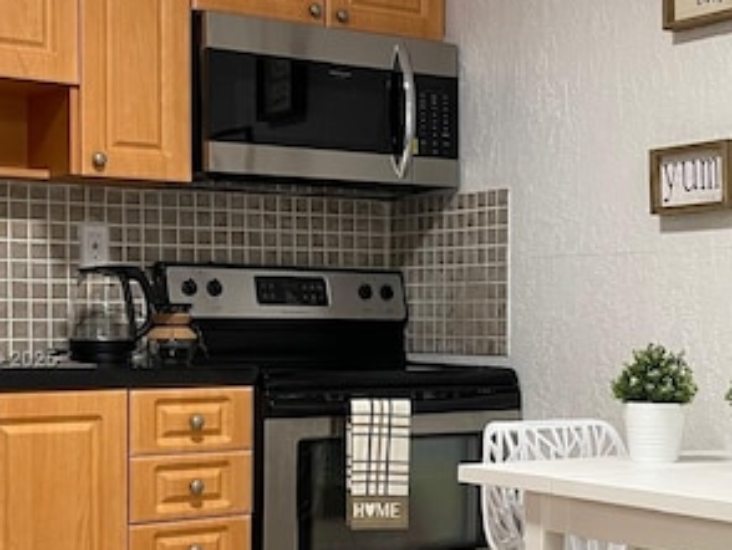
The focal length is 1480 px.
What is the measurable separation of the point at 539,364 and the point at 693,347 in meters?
0.60

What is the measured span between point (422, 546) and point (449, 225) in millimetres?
958

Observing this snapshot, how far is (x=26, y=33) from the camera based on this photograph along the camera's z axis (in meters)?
3.54

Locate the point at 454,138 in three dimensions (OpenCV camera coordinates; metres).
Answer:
(0.25, -0.38, 4.11)

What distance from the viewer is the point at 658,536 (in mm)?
2345

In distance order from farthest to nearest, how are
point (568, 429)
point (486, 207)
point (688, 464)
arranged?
point (486, 207) > point (568, 429) > point (688, 464)

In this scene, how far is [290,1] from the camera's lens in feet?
12.8

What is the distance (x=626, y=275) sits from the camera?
3.50 meters

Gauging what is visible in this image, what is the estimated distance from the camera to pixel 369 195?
4360mm

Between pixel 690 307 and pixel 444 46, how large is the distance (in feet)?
3.89

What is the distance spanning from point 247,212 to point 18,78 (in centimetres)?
86

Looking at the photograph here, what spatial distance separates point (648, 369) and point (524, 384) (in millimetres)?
1110

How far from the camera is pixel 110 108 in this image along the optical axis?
363 cm

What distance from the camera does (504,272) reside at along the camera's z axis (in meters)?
3.94

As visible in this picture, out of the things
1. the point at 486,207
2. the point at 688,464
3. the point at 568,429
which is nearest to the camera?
the point at 688,464

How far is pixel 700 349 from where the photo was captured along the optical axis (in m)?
3.27

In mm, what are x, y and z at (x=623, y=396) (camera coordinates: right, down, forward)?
(491, 232, 2789)

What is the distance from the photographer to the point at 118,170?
3.65m

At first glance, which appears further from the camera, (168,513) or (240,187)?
(240,187)

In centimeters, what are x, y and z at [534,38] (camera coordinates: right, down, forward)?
(44, -61, 385)

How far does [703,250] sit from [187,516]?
132 centimetres

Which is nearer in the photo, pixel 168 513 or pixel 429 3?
pixel 168 513

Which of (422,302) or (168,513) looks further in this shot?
(422,302)
